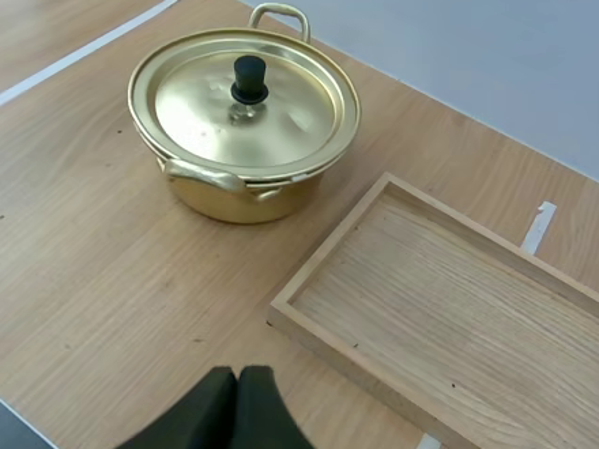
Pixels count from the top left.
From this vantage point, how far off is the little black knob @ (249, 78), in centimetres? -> approx. 37.4 centimetres
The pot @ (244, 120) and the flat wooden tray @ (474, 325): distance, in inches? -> approx. 8.6 inches
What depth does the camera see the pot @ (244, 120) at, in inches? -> approx. 14.8 inches
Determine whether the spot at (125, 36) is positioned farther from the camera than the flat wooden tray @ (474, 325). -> yes
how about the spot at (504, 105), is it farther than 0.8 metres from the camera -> no
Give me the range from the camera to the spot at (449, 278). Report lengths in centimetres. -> approx. 39.4 centimetres
